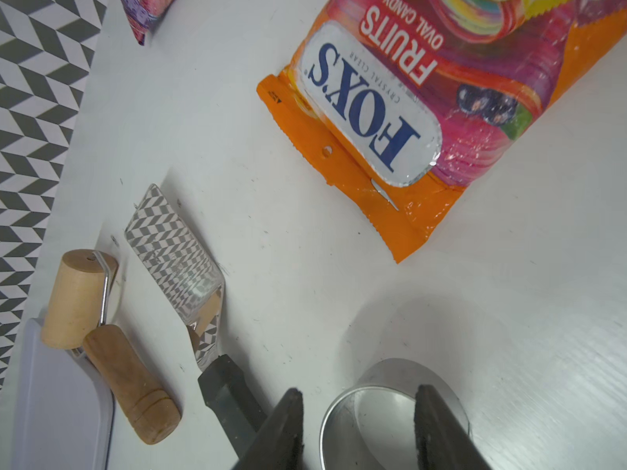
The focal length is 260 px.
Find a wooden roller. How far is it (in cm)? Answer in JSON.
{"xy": [77, 300], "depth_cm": 24.9}
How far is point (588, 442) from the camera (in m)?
0.11
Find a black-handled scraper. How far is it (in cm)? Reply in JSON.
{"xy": [174, 249], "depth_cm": 20.9}
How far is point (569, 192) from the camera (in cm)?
11.2
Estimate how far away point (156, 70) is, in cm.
24.4
